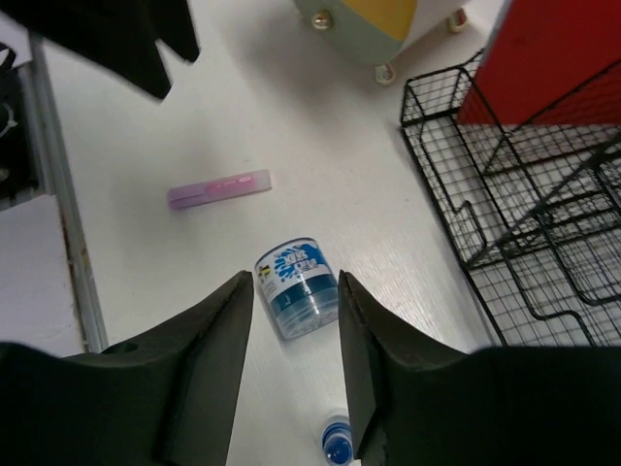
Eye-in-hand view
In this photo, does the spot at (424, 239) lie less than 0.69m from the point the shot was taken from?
yes
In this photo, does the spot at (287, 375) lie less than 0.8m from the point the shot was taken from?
yes
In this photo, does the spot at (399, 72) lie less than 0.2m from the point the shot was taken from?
no
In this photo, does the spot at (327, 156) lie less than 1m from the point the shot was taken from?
yes
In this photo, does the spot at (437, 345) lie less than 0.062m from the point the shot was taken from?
no
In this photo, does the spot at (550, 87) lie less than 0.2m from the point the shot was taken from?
no
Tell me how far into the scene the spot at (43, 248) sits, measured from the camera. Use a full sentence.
Relative to the camera, the spot at (43, 248) sits at a depth of 0.427m.
